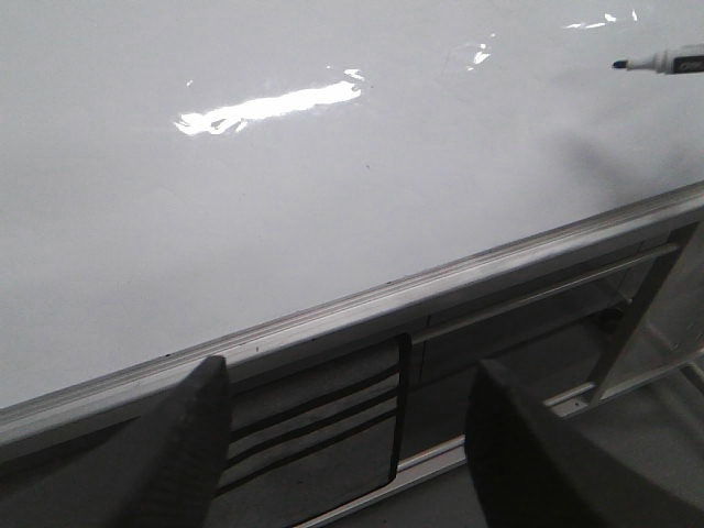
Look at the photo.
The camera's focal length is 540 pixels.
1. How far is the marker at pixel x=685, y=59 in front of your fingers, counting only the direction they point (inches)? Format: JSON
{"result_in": 7}
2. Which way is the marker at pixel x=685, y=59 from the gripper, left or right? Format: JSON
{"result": "right"}
